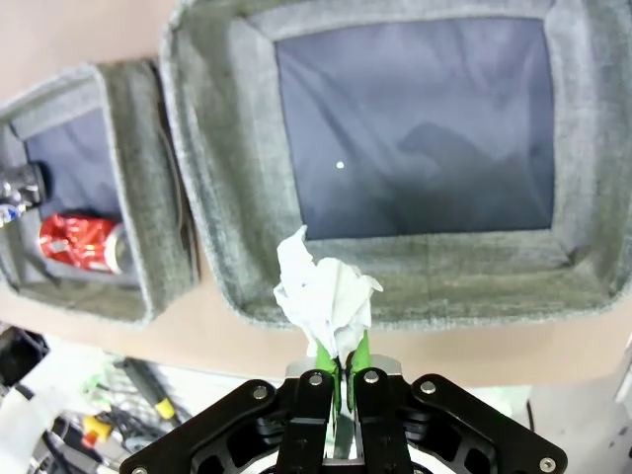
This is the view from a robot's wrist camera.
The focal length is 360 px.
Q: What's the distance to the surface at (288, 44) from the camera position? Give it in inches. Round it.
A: 9
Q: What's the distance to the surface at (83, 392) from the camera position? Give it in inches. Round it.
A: 25
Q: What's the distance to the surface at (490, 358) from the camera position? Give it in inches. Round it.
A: 12
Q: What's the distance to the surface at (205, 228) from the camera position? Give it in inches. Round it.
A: 9
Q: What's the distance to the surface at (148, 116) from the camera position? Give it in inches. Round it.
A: 10
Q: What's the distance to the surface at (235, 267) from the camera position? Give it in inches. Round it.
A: 10
